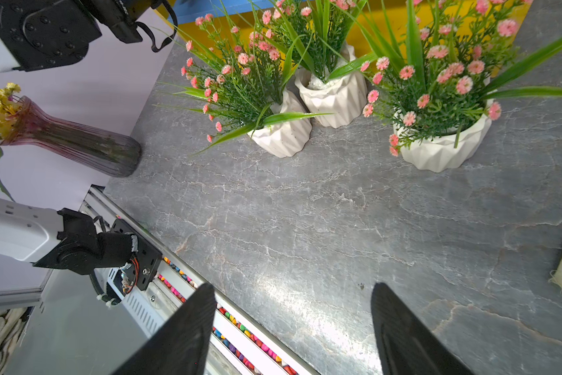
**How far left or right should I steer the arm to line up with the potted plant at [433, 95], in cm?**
right by 11.0 cm

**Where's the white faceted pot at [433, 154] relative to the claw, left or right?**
right

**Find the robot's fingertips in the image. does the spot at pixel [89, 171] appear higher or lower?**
higher

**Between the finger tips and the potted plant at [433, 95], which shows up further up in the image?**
the potted plant at [433, 95]

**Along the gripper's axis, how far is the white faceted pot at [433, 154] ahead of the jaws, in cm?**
around 14.9 cm

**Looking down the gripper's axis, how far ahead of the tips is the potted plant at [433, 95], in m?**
around 0.118 m

